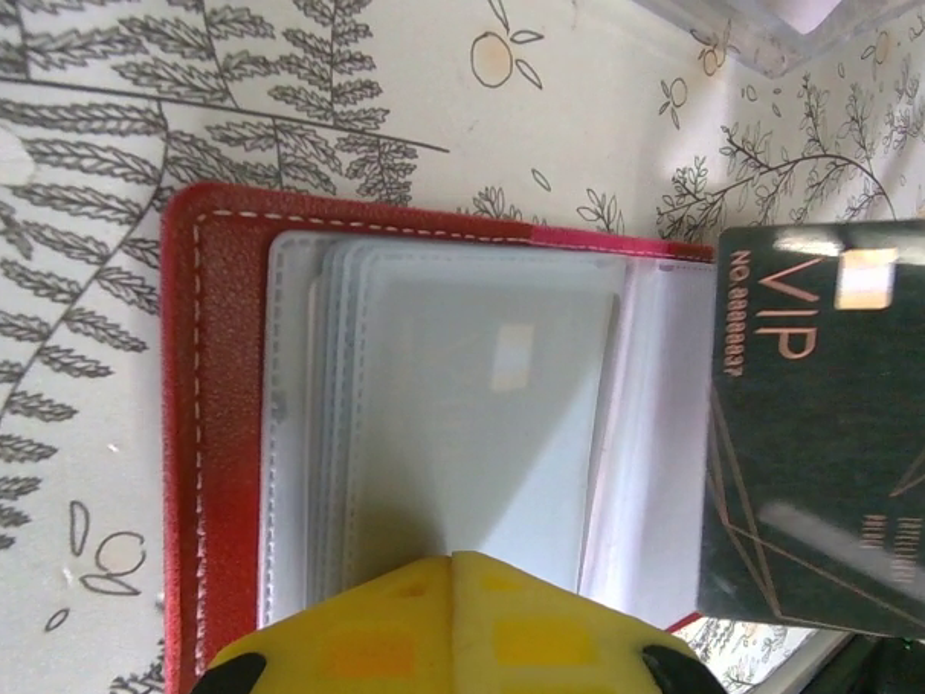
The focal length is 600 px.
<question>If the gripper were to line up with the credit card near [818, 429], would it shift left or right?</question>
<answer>right</answer>
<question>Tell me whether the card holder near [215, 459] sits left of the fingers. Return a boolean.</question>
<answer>true</answer>
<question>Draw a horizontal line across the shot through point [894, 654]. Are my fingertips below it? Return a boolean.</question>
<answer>false</answer>
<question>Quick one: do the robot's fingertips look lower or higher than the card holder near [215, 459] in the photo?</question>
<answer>lower</answer>
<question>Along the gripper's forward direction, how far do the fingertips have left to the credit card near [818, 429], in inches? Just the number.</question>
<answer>1.1</answer>
